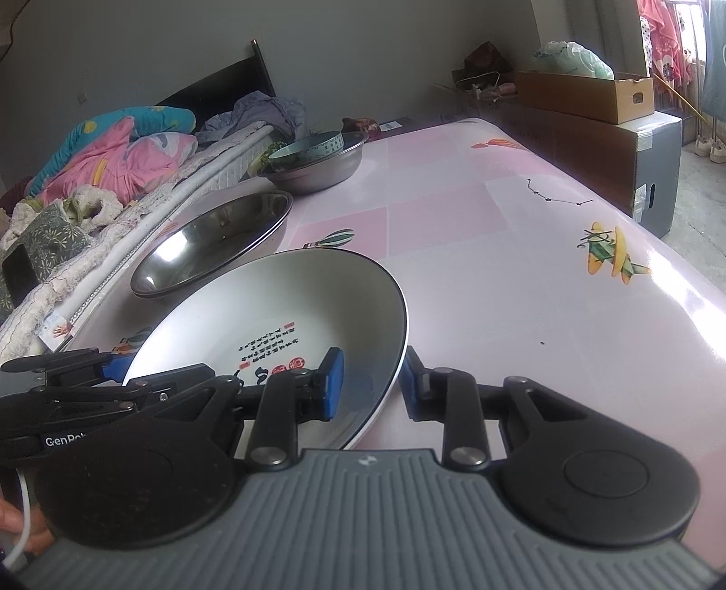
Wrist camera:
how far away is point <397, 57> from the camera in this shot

166.2cm.

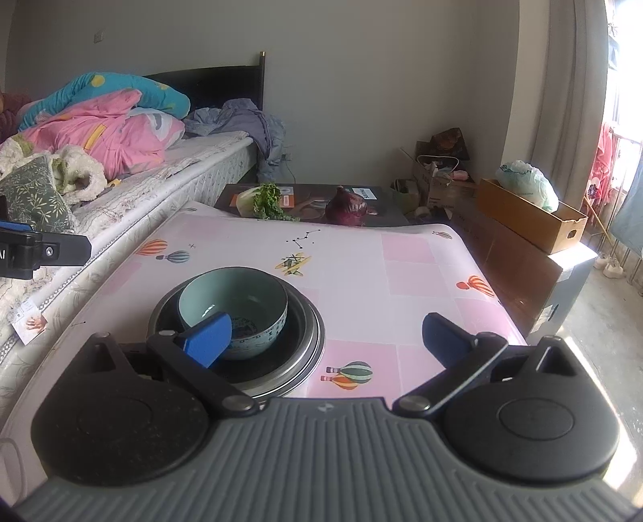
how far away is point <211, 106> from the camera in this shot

174.5cm.

